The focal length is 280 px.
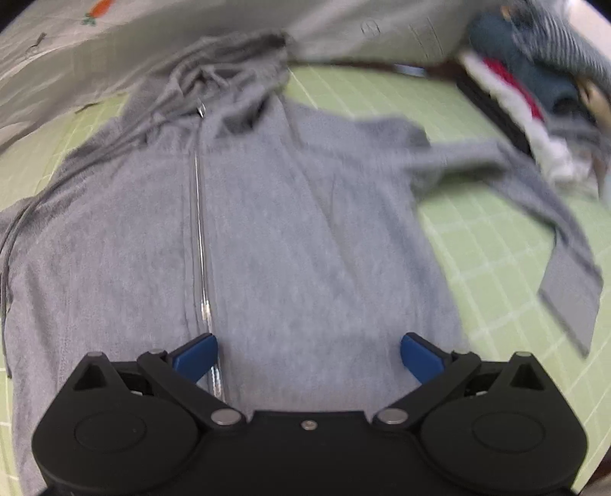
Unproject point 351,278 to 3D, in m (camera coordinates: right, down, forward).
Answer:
(0.024, 0.008, 0.170)

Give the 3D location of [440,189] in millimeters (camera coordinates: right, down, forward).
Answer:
(123, -72, 245)

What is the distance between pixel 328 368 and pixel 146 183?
0.20 m

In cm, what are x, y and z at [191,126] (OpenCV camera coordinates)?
(-12.1, -14.0, 24.4)

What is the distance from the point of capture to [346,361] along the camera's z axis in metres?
0.14

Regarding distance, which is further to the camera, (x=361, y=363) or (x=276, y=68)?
(x=276, y=68)

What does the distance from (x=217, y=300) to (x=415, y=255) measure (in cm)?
12.7

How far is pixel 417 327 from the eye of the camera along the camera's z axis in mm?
158

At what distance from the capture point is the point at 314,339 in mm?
149

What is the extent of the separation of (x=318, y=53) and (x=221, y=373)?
48.0 cm

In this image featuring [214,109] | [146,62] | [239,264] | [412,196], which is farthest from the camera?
[146,62]

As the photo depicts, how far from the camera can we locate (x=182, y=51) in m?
0.31

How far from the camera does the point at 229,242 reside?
17.9cm

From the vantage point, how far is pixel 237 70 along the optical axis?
1.006 ft

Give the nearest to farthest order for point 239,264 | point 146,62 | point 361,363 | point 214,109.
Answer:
point 361,363
point 239,264
point 214,109
point 146,62

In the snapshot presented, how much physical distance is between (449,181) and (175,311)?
26.6 centimetres

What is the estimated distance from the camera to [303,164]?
8.75 inches

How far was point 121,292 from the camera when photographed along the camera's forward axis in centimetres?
15.3

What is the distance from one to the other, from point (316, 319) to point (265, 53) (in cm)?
42.5

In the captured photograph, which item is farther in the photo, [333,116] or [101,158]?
[333,116]

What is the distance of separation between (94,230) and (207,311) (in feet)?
0.41

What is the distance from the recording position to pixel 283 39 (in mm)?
352
